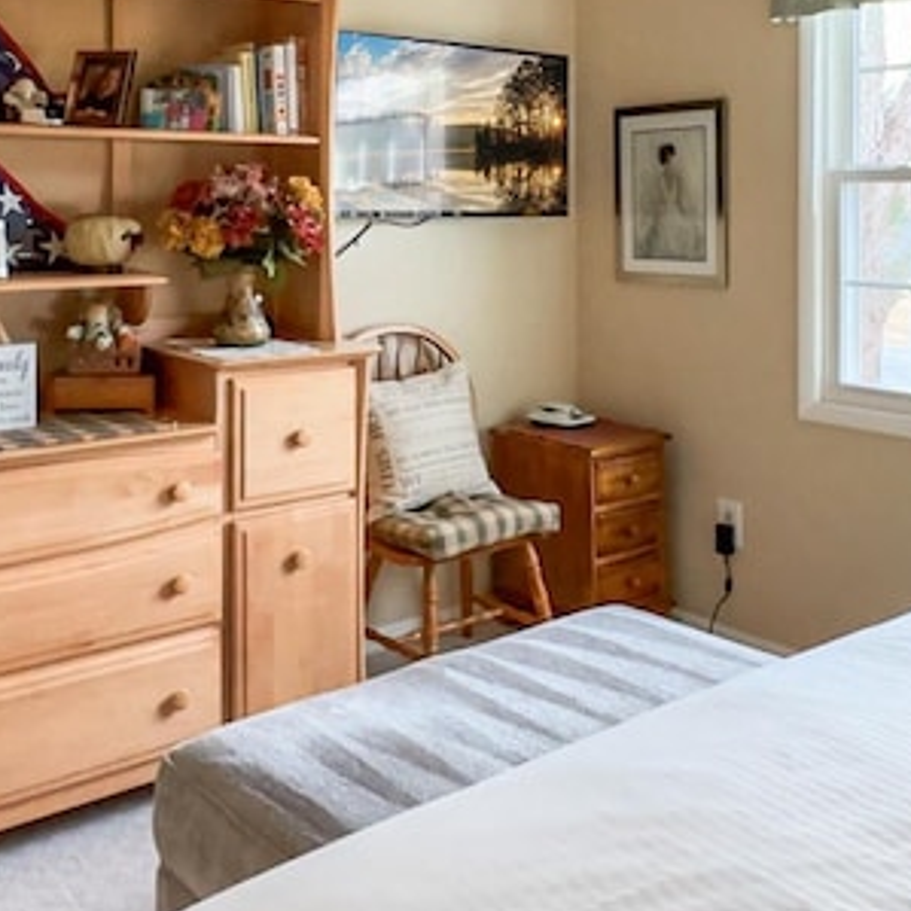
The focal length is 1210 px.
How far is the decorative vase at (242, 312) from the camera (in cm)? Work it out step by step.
Edge pixels: (242, 267), (242, 348)
Physical size ≈ 20.3 cm
Size in pixels = 348 − 267 = 81 px
Distance from the camera = focal length × physical size ÷ size in pixels = 1210 × 20.3 ÷ 81 = 303.2 cm
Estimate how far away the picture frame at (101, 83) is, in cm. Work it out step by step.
Edge pixels: (101, 49), (101, 127)
Physical size ≈ 18.6 cm
Size in pixels = 127 − 49 = 78 px
Distance from the camera = focal length × physical size ÷ size in pixels = 1210 × 18.6 ÷ 78 = 288.5 cm
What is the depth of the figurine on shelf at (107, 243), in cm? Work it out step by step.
Edge pixels: (61, 241), (141, 241)
Physical size ≈ 19.3 cm
Size in pixels = 141 − 61 = 80 px
Distance from the camera = focal length × physical size ÷ size in pixels = 1210 × 19.3 ÷ 80 = 291.9 cm
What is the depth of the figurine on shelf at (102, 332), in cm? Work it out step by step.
Edge pixels: (64, 336), (139, 336)
Physical size ≈ 18.2 cm
Size in pixels = 139 − 64 = 75 px
Distance from the camera = focal length × physical size ÷ size in pixels = 1210 × 18.2 ÷ 75 = 293.6 cm
